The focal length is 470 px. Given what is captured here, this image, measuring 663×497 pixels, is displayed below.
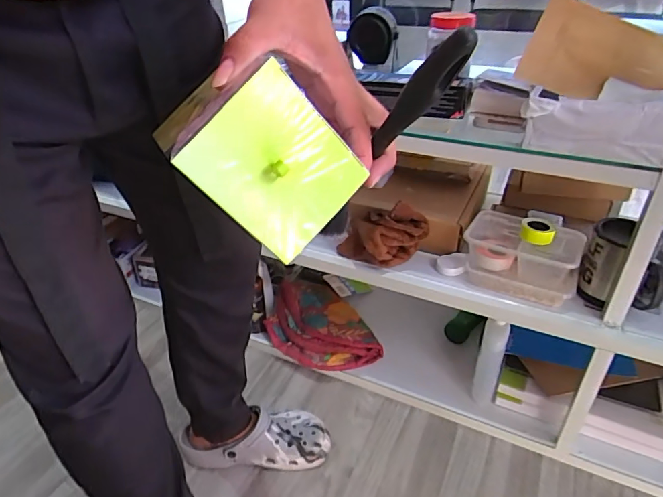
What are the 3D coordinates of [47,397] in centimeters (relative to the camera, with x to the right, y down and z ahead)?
(-29.4, 15.4, 48.4)

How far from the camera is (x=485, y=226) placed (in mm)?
777

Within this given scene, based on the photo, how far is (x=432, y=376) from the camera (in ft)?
3.35

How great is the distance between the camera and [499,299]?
0.77m

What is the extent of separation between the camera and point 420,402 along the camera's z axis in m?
0.97

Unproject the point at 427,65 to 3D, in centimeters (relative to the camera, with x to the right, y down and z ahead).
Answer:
(5.8, -11.0, 28.1)

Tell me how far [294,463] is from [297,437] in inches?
1.70

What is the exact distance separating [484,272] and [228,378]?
44.6 centimetres

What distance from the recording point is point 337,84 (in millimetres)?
325

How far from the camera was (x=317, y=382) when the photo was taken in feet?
3.29

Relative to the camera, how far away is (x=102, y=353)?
47.8 cm

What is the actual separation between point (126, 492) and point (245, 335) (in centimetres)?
25.3

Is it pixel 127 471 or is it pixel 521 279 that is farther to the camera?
pixel 521 279

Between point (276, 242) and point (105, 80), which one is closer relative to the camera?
point (276, 242)

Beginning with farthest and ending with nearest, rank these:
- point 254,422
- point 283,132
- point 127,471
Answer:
point 254,422 > point 127,471 > point 283,132

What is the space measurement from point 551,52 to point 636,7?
1515mm

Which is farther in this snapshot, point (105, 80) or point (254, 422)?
point (254, 422)

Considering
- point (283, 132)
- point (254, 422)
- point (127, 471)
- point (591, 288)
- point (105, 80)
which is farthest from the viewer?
point (254, 422)

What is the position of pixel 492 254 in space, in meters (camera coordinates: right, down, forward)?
(0.262, 0.010, 0.761)

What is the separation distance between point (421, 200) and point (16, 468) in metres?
0.89

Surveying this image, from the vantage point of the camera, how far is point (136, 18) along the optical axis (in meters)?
0.41

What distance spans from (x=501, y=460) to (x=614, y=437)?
20.0 cm

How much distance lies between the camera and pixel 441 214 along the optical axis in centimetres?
85.0
